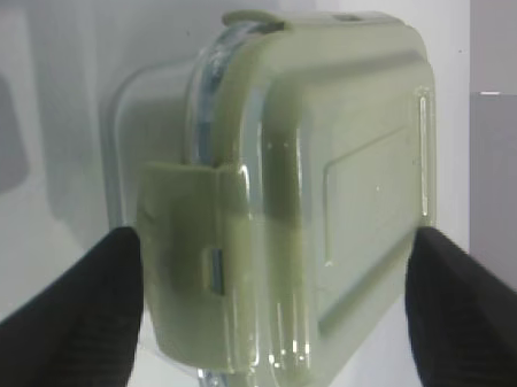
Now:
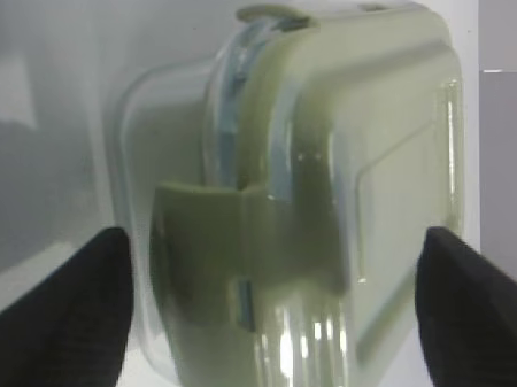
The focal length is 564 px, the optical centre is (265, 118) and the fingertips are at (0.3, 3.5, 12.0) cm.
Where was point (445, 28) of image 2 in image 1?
[420, 40]
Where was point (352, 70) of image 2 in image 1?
[322, 72]
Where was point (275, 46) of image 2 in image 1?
[250, 46]
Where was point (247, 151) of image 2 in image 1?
[221, 135]
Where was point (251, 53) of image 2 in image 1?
[228, 51]
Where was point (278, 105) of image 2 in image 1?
[250, 97]
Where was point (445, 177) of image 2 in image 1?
[416, 178]
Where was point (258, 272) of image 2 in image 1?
[229, 242]
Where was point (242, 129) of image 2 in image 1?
[218, 117]
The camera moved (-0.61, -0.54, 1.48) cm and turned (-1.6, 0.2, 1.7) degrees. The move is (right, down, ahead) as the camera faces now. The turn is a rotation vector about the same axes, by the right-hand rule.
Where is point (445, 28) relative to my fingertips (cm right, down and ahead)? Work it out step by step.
Match in image 1: (420, 40)
Lens distortion: small
With the camera's turn undone = (420, 40) rotated by (1.6, -0.2, -1.7) degrees = (416, 19)
Shift in x = 416 − 445 = -29 px
Pixels from centre = 416 − 265 = 151 px
Depth = (focal length × move right − pixels from centre × move ahead) / shift = (564 × (-0.61) − 151 × 1.48) / (-29) = (-344.04 − 223.48) / (-29) = -567.52 / (-29) = 19.6 cm
Right of the camera = (x − centre x) × depth / focal length = (445 − 265) × 19.6 / 564 = 6.3 cm
Down from the camera = (y − centre y) × depth / focal length = (28 − 118) × 19.6 / 564 = -3.1 cm
Offset = (right, down, depth) − fingertips = (6.3, -3.1, 19.6) − (0.3, 3.5, 12.0) = (6.0, -6.6, 7.6) cm
Would the fingertips close on that exact spot? no
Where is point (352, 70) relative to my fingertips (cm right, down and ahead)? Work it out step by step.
Match in image 1: (322, 72)
Lens distortion: small
With the camera's turn undone = (322, 72) rotated by (1.6, -0.2, -1.7) degrees = (319, 54)
Shift in x = 319 − 352 = -33 px
Pixels from centre = 319 − 265 = 54 px
Depth = (focal length × move right − pixels from centre × move ahead) / shift = (564 × (-0.61) − 54 × 1.48) / (-33) = (-344.04 − 79.92) / (-33) = -423.96 / (-33) = 12.8 cm
Right of the camera = (x − centre x) × depth / focal length = (352 − 265) × 12.8 / 564 = 2.0 cm
Down from the camera = (y − centre y) × depth / focal length = (70 − 118) × 12.8 / 564 = -1.1 cm
Offset = (right, down, depth) − fingertips = (2.0, -1.1, 12.8) − (0.3, 3.5, 12.0) = (1.7, -4.6, 0.8) cm
Would the fingertips close on that exact spot? no
